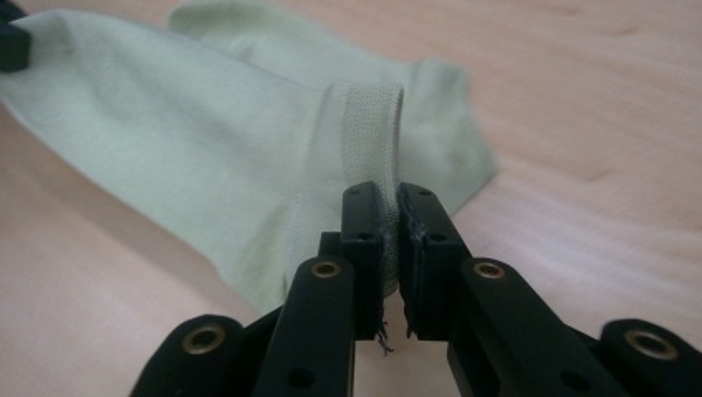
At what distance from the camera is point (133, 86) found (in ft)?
0.48

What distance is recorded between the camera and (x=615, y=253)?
0.17m

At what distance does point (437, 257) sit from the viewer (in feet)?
0.25

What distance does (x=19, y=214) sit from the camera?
0.624ft

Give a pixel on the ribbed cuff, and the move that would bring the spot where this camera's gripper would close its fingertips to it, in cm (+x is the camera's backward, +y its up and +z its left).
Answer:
(370, 124), offset (0.8, 2.8, 0.3)

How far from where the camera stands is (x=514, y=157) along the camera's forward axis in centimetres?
18.9

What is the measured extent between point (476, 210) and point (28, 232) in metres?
0.23

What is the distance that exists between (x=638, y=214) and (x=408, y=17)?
0.556 feet

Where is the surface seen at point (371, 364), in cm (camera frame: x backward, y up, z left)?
(-15.4, -7.2, -0.9)

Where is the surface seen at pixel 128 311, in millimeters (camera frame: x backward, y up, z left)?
(-167, -53, 104)

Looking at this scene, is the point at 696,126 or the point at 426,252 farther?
the point at 696,126

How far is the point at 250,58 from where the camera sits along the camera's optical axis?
0.724ft

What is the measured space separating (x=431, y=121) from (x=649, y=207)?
116 millimetres

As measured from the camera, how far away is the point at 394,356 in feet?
0.51

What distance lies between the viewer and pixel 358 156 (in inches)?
4.02

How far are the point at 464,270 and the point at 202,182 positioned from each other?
107 mm

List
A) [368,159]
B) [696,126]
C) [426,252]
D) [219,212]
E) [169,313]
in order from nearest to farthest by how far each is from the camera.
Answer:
[426,252] < [368,159] < [219,212] < [169,313] < [696,126]

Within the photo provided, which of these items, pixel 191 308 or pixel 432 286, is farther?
pixel 191 308
